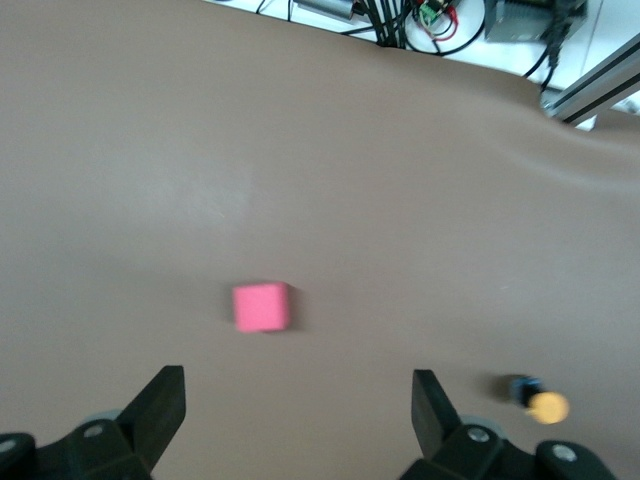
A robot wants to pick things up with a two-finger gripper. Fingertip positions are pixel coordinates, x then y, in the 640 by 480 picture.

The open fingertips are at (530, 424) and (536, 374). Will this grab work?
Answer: Yes

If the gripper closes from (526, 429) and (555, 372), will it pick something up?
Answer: Yes

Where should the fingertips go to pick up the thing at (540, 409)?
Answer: [[528, 372], [549, 428]]

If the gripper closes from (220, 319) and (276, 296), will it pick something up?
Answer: No

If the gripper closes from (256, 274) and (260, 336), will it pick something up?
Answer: Yes

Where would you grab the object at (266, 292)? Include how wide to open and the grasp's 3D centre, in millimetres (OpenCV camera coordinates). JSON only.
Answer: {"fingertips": [[264, 274], [264, 334]], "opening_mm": 85, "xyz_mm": [-83, 86, 552]}

